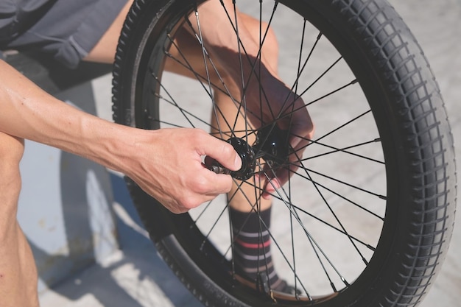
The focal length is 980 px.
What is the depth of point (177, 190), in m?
1.37
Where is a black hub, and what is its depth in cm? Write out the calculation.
Position in the image: (261, 149)
Opposite edges: (211, 170), (287, 139)
Size in the image = sqrt((287 - 211)**2 + (170 - 139)**2) = 82 px
Real size ~ 12.4 cm
Depth = focal length * real size / size in the image = 980 * 12.4 / 82 = 148.2 cm
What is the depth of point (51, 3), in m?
1.60
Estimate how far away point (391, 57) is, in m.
1.26
